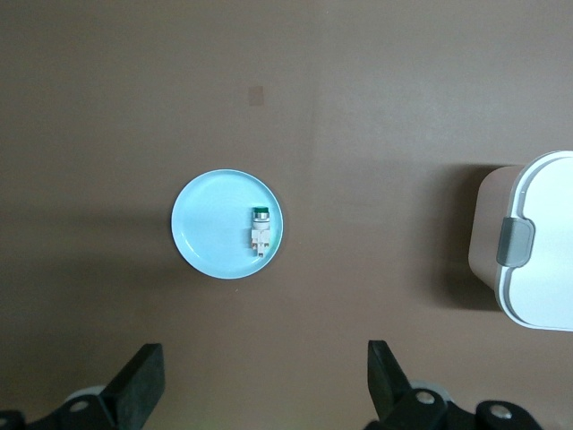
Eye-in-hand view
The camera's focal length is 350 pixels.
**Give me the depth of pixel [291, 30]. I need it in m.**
around 0.543 meters

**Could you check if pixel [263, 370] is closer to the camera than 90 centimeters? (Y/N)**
Y

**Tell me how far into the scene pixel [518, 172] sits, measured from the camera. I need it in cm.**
around 46.3 centimeters

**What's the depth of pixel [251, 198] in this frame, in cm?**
around 58.1 centimeters

